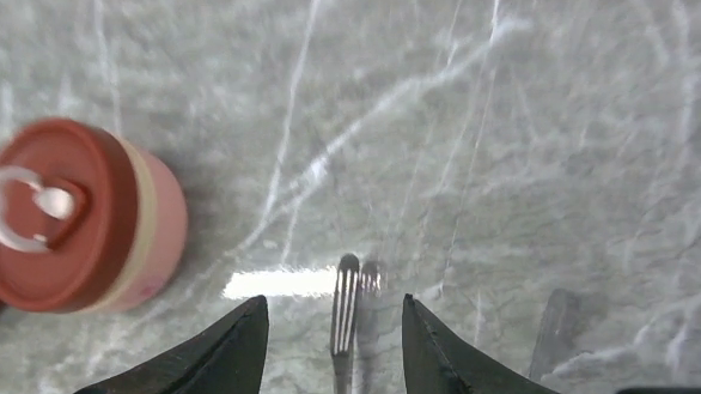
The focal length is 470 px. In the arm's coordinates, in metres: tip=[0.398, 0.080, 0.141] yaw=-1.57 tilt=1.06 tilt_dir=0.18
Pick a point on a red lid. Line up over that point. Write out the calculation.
Red lid: at (78, 158)
Going straight down, the gripper lands at: (409, 317)
Offset right in the picture ≈ -0.176 m
Offset up in the picture ≈ 0.088 m
Picture right, in the arm's axes = (cos(yaw), sin(yaw)) = (cos(-1.57), sin(-1.57)) = (0.001, -1.000)
Picture up, in the arm's axes = (-sin(yaw), cos(yaw)) = (1.000, 0.001)
Move = offset right × picture right + offset up × picture up = -0.176 × (0.001, -1.000) + 0.088 × (1.000, 0.001) = (0.088, 0.176) m
Target = tip + move = (0.398, 0.080) + (0.088, 0.176) = (0.486, 0.256) m
Length of the move = √(0.088² + 0.176²) = 0.197 m
Lined up before moving (within 0.02 m)? 0.197 ≥ 0.02, so no
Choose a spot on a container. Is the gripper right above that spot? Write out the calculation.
Container: at (83, 214)
Going straight down, the gripper lands at: (409, 317)
Offset right in the picture ≈ -0.170 m
Offset up in the picture ≈ 0.055 m
Picture right, in the arm's axes = (cos(yaw), sin(yaw)) = (cos(-1.57), sin(-1.57)) = (0.001, -1.000)
Picture up, in the arm's axes = (-sin(yaw), cos(yaw)) = (1.000, 0.001)
Move = offset right × picture right + offset up × picture up = -0.170 × (0.001, -1.000) + 0.055 × (1.000, 0.001) = (0.055, 0.170) m
Target = tip + move = (0.398, 0.080) + (0.055, 0.170) = (0.453, 0.250) m
Length of the move = √(0.055² + 0.170²) = 0.179 m
Lined up (within 0.02 m)? 0.179 ≥ 0.02, so no
